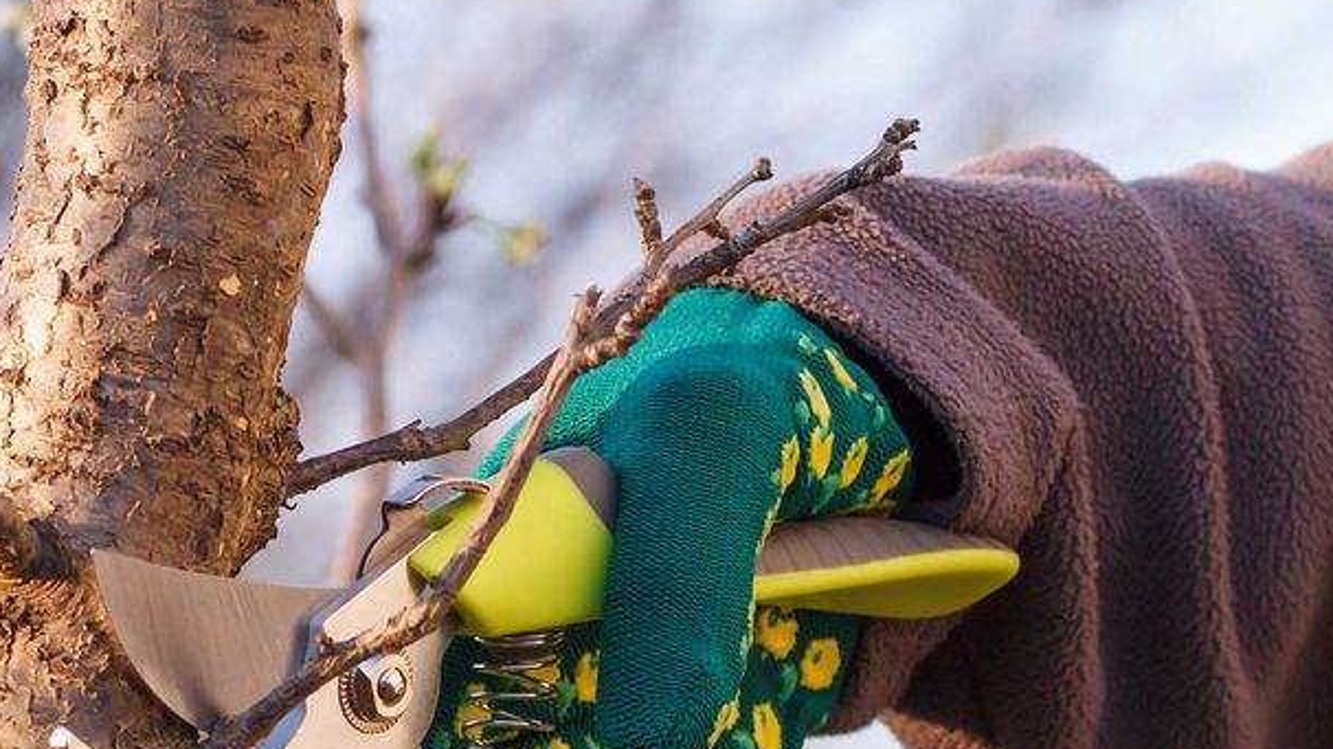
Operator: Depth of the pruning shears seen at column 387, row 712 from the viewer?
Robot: Approx. 27.8 inches.
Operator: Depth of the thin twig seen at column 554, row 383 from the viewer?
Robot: Approx. 25.6 inches.
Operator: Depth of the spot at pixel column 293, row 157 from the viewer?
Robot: Approx. 28.2 inches.
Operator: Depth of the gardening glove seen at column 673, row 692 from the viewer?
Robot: Approx. 27.7 inches.
